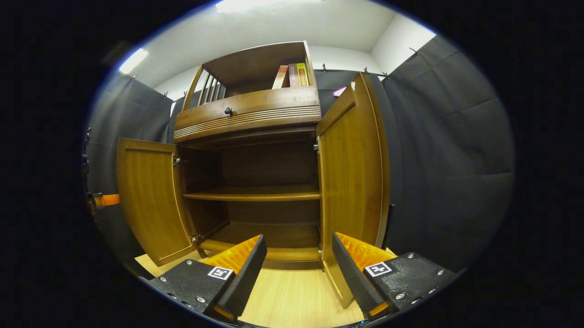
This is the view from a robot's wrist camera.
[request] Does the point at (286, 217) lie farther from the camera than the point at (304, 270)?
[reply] Yes
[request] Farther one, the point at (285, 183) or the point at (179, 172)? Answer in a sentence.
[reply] The more distant is the point at (285, 183).
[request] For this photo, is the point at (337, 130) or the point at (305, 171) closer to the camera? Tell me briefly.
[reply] the point at (337, 130)
